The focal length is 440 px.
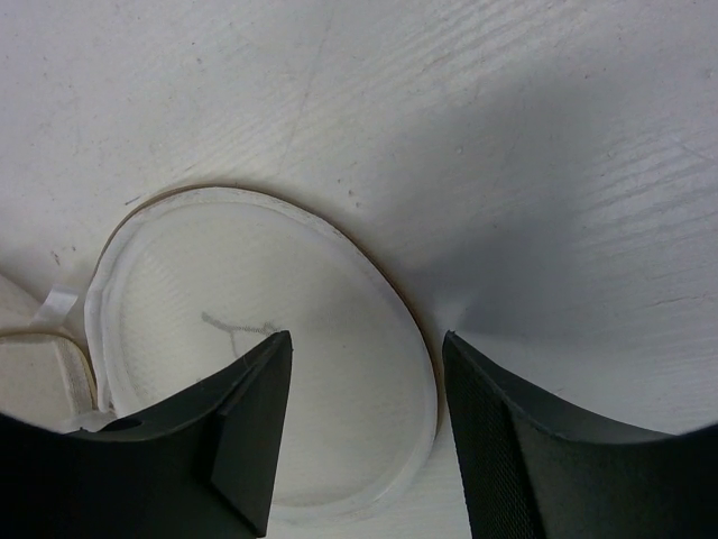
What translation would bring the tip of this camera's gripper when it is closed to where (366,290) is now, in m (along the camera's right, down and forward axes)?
(0.001, -0.013, 0.013)

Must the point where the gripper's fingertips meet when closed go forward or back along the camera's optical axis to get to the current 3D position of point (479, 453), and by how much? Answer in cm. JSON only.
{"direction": "back", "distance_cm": 5.0}

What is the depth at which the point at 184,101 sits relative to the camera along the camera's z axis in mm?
155

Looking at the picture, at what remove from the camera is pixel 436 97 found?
129 mm

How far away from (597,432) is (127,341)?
8.45 inches

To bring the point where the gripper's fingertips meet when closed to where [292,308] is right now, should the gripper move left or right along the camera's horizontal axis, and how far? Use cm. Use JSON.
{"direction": "left", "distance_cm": 2.9}

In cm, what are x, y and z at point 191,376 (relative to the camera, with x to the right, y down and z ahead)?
(-8.5, 4.8, 21.1)

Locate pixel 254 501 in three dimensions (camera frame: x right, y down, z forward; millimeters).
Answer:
(-27, 52, 102)

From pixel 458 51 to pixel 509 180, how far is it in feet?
0.13

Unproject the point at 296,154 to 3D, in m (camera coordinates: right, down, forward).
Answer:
(-0.024, -0.042, 0.150)

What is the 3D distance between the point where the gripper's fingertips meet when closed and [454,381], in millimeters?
36

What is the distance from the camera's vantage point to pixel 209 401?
0.09 meters

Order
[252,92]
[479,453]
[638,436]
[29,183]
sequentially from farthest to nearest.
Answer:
[29,183]
[252,92]
[479,453]
[638,436]

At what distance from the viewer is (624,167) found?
121mm

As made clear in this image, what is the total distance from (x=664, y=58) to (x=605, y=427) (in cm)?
9.5

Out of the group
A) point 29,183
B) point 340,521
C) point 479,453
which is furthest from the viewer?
point 340,521

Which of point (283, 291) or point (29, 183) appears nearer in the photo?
point (283, 291)

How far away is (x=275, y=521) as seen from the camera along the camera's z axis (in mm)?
236

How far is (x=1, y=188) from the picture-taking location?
20.1 cm

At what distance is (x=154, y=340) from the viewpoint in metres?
0.21

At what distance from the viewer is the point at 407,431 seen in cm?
18.3

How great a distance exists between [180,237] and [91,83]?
0.07 metres

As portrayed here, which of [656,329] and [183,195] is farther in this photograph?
[183,195]

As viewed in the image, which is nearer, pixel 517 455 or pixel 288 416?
pixel 517 455

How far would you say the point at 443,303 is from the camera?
155mm

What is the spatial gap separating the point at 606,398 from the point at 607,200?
0.07 meters

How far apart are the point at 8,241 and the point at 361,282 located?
0.18 meters
